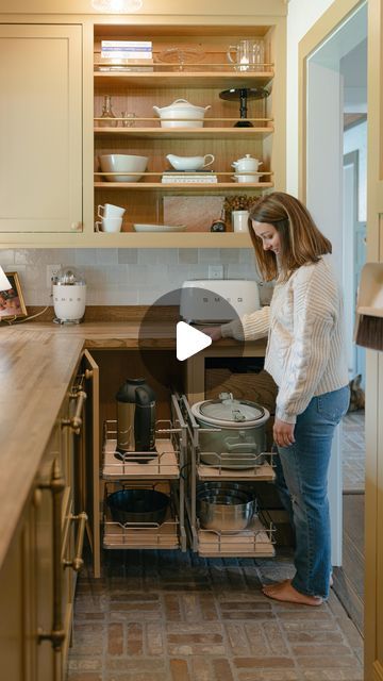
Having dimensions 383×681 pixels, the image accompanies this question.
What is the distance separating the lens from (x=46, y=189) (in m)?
3.39

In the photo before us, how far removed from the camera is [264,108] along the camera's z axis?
3.68 metres

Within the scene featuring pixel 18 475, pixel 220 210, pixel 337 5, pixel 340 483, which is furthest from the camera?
pixel 220 210

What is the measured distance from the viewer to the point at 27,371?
2.18 meters

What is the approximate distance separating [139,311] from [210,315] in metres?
0.64

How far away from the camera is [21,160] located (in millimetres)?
3369

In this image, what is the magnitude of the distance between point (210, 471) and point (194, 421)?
20cm

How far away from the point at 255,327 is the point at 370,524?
1.11m

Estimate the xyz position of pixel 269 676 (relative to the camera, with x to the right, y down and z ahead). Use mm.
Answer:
(236, 1015, 2242)

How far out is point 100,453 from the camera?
3.64 meters

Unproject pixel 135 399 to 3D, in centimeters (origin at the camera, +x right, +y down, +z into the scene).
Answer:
(-22, 23, 290)

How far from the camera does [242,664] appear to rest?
2307 mm

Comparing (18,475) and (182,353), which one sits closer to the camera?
(18,475)

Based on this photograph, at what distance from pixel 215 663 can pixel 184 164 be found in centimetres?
216

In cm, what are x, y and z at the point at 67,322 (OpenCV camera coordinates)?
(-59, -8, 353)

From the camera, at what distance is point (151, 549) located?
3.09 metres

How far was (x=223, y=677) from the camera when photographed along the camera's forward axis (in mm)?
2236

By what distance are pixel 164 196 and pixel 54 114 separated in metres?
0.66

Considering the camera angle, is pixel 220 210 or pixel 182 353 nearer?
pixel 182 353

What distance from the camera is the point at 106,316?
376 centimetres

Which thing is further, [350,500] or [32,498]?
[350,500]

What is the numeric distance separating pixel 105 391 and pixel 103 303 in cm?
46

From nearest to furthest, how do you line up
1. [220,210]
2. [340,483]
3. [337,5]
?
[337,5]
[340,483]
[220,210]
